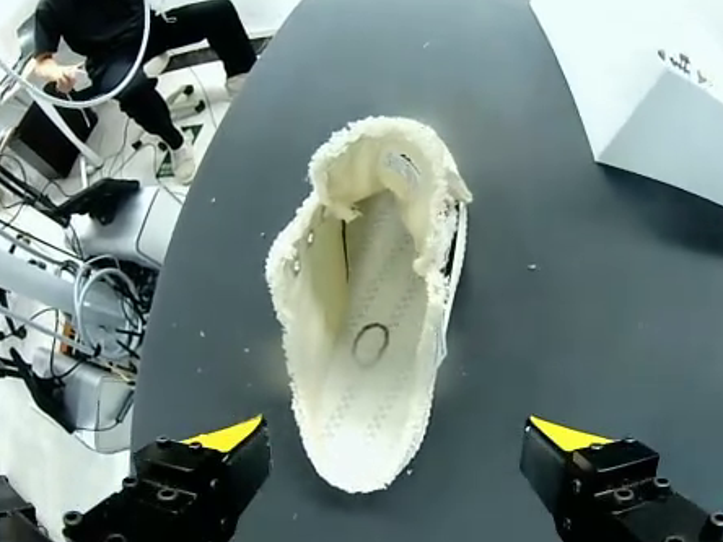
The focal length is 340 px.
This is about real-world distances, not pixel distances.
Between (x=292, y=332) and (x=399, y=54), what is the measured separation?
344mm

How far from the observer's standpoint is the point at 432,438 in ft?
0.695

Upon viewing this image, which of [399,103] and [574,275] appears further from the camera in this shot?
[399,103]

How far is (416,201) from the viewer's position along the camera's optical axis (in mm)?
174

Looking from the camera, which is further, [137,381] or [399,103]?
[399,103]

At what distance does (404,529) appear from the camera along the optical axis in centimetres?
19.0

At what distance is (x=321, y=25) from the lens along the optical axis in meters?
0.386

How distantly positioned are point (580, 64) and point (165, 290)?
485 mm

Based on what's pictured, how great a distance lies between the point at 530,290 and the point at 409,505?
184 mm

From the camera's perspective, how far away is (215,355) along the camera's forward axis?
245 millimetres

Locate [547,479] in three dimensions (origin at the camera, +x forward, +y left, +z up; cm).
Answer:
(7.6, -5.3, -6.0)

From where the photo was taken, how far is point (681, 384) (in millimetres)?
197

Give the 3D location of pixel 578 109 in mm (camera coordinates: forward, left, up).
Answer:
(301, -236, 191)

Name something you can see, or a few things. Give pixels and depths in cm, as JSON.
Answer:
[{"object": "shoe", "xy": [367, 327], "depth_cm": 23.2}]

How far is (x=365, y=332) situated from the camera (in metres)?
0.231

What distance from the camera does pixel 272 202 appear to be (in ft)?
0.934

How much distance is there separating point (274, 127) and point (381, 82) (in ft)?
0.396

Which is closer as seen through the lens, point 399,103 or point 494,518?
point 494,518
